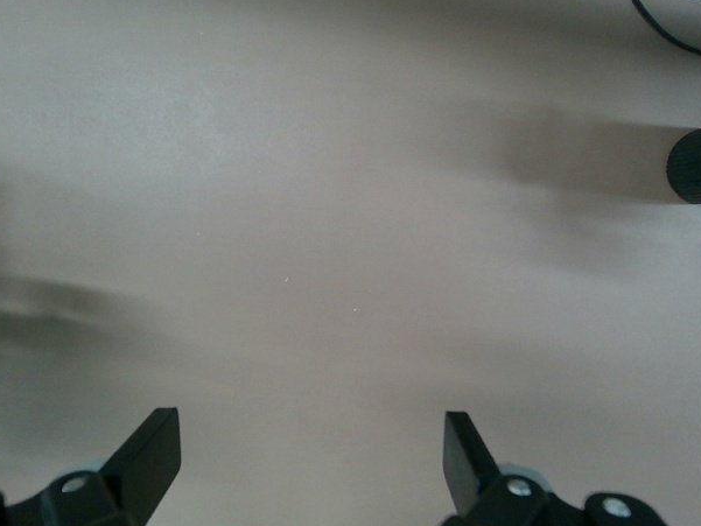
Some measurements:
> Estimate how far pixel (141, 413) lies from pixel (422, 67) in the physical scene. Answer in centimetres.
59 centimeters
> Give the depth of pixel (141, 413) relative to the camera. Answer in centimetres.
62 centimeters
> Give me the range from the camera to pixel (670, 68). Answer in centimetres.
56 centimeters
> Pixel (458, 62): more than 120 centimeters from the lens or not?
No
> Along the viewing direction, how far away is pixel (387, 402) (centimetres)?
61 centimeters
> Report the depth value at pixel (661, 109). Answer in centimetres.
56 centimeters
> Say how far pixel (387, 402) is from pixel (670, 68). Answer in centimetres.
56 centimeters
> Find the distance between pixel (422, 67) and the camera. Answer in centimetres.
56 centimeters
